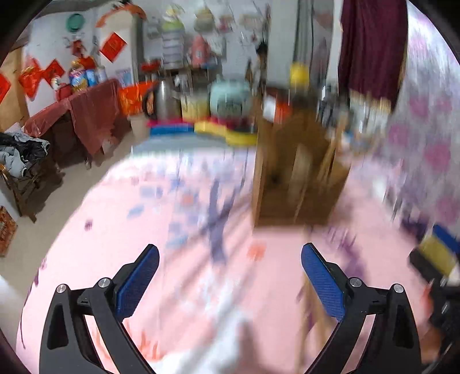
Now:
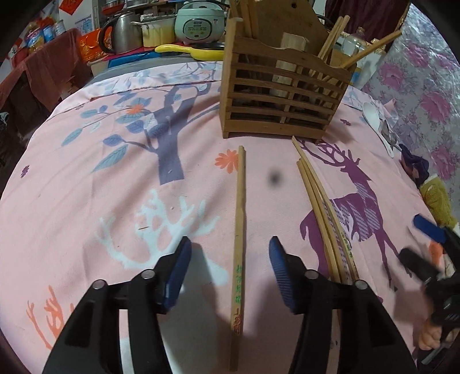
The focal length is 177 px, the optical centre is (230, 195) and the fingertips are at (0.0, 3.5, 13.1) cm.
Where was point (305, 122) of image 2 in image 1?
[313, 214]
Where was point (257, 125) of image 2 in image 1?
[277, 220]
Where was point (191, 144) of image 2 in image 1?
[232, 239]
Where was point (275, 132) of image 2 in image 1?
[291, 223]
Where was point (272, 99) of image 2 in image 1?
[288, 203]
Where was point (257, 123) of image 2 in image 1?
[277, 219]
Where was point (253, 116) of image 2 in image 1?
[275, 215]
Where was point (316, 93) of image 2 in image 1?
[320, 194]
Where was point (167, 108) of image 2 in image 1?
[212, 205]
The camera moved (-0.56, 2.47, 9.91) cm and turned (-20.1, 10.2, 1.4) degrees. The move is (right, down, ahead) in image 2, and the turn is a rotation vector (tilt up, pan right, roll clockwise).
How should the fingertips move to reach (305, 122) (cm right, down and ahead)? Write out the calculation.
Same point in image 1: (313, 214)
Lens distortion: too large to triangulate
Depth by eye ≈ 20.1 cm
Right of the camera ≈ 9.7 cm
Down from the camera ≈ -9.5 cm
From the fingertips = (right, down, depth) − fingertips = (9.7, -9.5, 20.1) − (0.0, 3.5, 13.1) = (9.7, -13.0, 7.0) cm
Between the fingers? no
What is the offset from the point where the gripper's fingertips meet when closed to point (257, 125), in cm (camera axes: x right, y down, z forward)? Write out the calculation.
Same point in image 1: (277, 220)
Lens distortion: too large to triangulate
Depth by eye ≈ 19.2 cm
Right of the camera ≈ 3.1 cm
Down from the camera ≈ -8.1 cm
From the fingertips = (right, down, depth) − fingertips = (3.1, -8.1, 19.2) − (0.0, 3.5, 13.1) = (3.1, -11.6, 6.1) cm
Between the fingers? no
